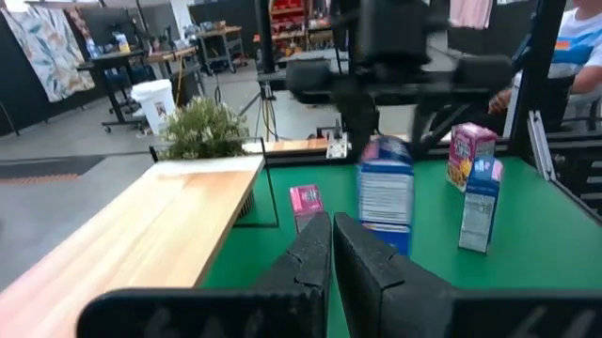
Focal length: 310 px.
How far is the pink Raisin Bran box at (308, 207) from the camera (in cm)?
41.0
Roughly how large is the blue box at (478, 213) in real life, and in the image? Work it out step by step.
True size ≈ 14.1 cm
Endpoints: (472, 250), (488, 156)
Size in the image = √((488 - 472)² + (250 - 156)²) = 95 px
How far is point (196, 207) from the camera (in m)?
0.389
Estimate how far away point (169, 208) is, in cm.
39.2
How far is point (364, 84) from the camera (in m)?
0.265
